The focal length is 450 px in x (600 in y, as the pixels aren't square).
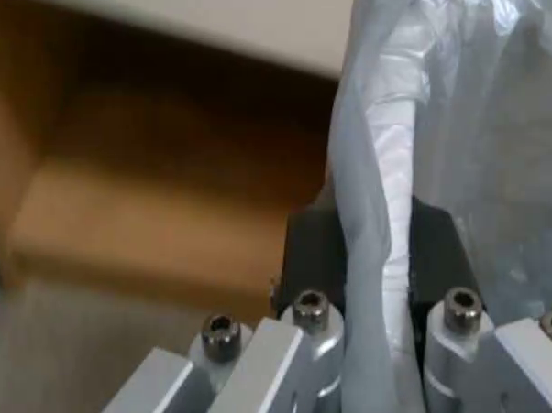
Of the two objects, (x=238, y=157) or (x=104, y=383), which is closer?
(x=104, y=383)

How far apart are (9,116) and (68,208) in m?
0.081

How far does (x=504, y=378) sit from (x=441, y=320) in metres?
0.016

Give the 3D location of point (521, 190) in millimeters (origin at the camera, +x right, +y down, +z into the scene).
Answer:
(106, -5, 183)

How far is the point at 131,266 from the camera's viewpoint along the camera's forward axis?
0.449 meters

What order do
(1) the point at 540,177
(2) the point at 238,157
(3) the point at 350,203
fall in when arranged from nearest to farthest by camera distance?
(3) the point at 350,203, (1) the point at 540,177, (2) the point at 238,157

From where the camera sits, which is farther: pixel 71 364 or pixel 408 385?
pixel 71 364

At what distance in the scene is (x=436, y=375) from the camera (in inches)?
3.54

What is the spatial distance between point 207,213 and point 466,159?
1.122 feet

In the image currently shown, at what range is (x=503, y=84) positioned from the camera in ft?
0.512

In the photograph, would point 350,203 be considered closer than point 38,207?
Yes

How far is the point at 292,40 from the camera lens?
0.294 m

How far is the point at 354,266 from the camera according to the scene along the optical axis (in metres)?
0.107

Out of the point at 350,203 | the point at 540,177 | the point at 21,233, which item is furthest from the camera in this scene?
the point at 21,233

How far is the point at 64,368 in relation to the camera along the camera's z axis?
446 mm

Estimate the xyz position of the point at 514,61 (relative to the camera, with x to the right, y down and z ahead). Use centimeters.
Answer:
(8.5, -3.9, 15.1)

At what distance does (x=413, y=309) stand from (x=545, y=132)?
0.364ft

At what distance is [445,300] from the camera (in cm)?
9.0

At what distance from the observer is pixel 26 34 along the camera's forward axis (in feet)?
1.340

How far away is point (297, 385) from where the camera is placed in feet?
0.282

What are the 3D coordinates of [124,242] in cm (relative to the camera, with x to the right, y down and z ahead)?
(-14.4, 2.5, 44.6)

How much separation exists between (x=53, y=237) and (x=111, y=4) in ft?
0.687

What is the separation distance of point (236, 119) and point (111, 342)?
23.3 centimetres
